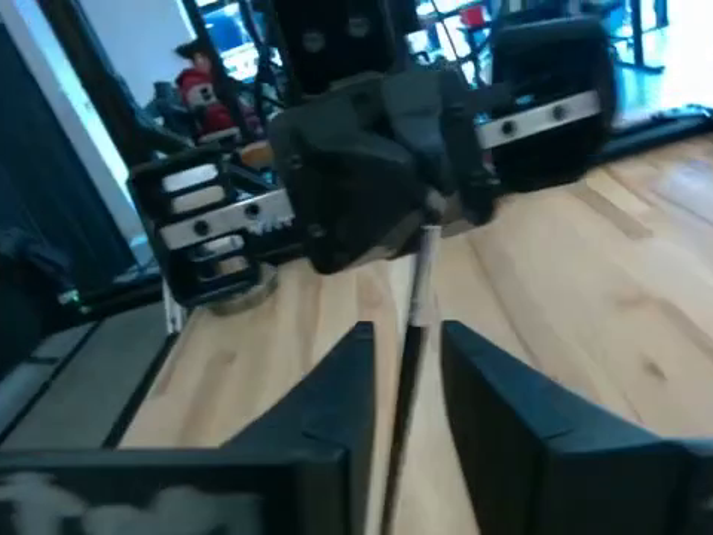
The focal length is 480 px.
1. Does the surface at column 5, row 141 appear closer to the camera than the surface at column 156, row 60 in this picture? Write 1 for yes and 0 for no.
1
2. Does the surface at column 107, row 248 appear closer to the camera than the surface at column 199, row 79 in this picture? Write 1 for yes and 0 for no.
0
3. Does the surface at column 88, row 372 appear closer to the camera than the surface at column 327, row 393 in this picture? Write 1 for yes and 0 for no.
0
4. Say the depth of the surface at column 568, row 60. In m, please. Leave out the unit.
0.18
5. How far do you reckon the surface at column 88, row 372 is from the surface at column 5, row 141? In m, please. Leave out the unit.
1.49
